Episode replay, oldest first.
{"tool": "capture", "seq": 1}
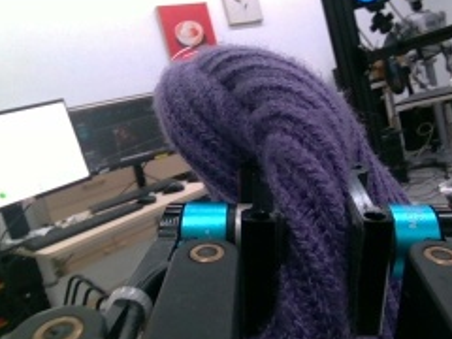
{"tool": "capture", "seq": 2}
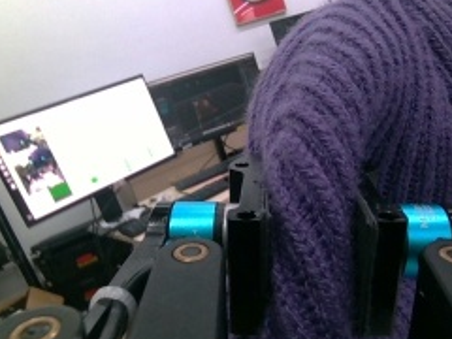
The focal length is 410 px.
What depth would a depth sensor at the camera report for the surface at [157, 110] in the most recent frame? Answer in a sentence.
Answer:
It's roughly 1.7 m from the lens.
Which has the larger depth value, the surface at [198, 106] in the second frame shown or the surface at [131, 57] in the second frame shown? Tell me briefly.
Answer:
The surface at [131, 57] in the second frame shown.
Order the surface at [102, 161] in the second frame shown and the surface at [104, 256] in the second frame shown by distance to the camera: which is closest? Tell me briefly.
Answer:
Closer: the surface at [102, 161] in the second frame shown
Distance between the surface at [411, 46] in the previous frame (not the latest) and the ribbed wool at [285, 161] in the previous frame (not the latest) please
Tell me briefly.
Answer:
Best guess: 1.4 m.
